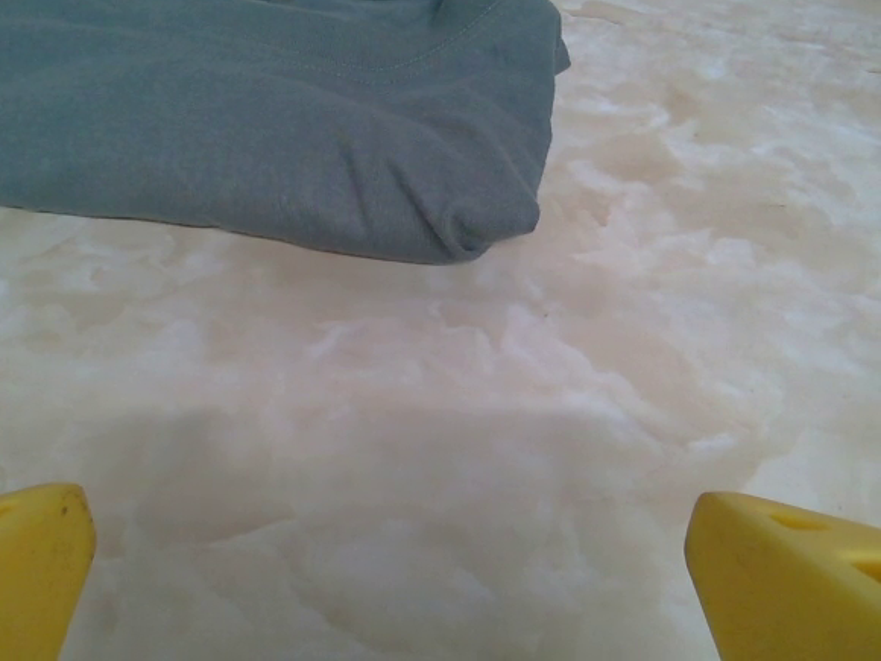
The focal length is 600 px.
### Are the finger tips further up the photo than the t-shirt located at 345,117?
No.

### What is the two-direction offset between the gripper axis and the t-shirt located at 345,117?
Move the gripper 15 millimeters left and 40 millimeters up.

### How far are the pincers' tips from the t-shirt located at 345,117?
It measures 140 millimeters.

